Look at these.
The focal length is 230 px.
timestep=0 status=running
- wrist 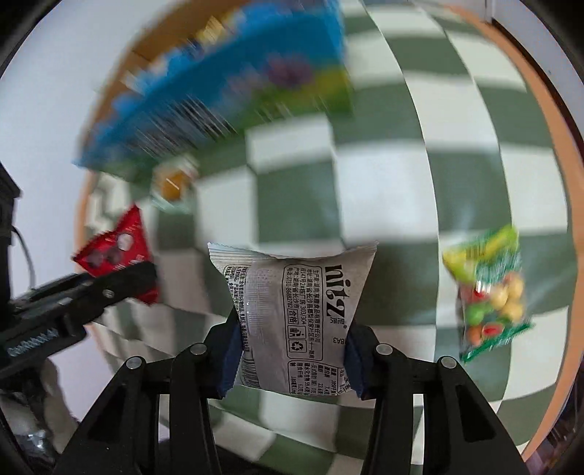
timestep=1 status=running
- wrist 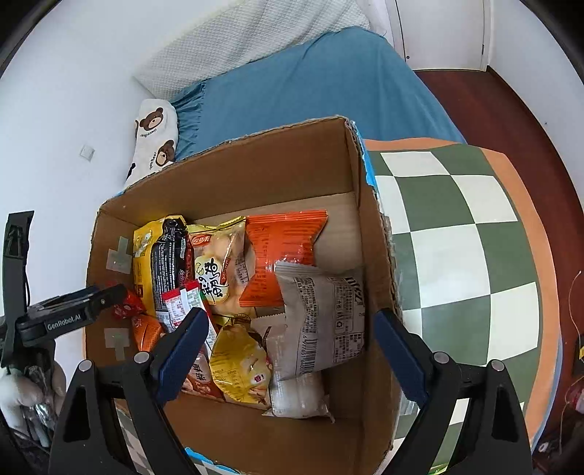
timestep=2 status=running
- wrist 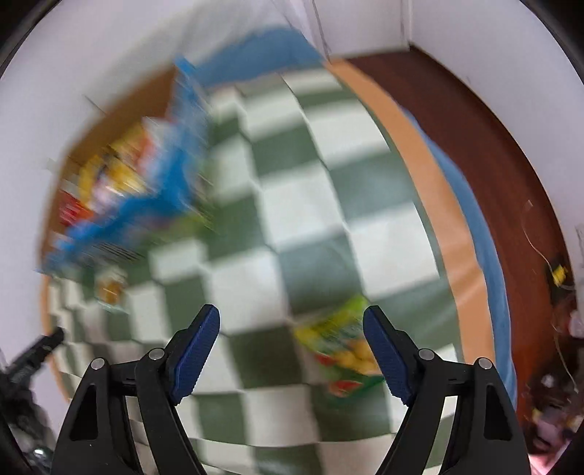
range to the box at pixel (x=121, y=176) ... 218 millimetres
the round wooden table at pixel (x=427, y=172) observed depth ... 198 millimetres
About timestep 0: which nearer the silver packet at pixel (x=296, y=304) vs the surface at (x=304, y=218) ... The silver packet at pixel (x=296, y=304)
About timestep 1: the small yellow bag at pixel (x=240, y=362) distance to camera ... 170 millimetres
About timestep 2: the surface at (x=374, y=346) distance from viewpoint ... 90 millimetres
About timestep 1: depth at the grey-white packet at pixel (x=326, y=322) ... 161 millimetres
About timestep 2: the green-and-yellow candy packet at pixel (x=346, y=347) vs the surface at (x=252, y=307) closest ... The green-and-yellow candy packet at pixel (x=346, y=347)
